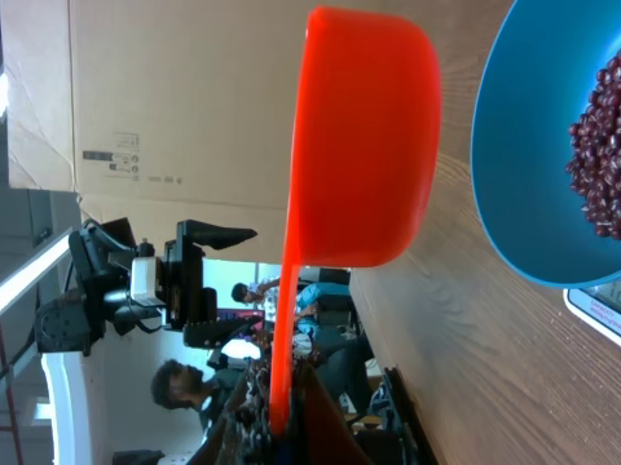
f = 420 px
<question>Estimate the camera's range to the spot at pixel (208, 332).</question>
<answer>444 millimetres</answer>
<question>Estimate the camera's range to the spot at pixel (370, 438).</question>
<answer>562 millimetres</answer>
<question>Estimate the camera's range to the spot at pixel (567, 163).</question>
<answer>269 millimetres</answer>
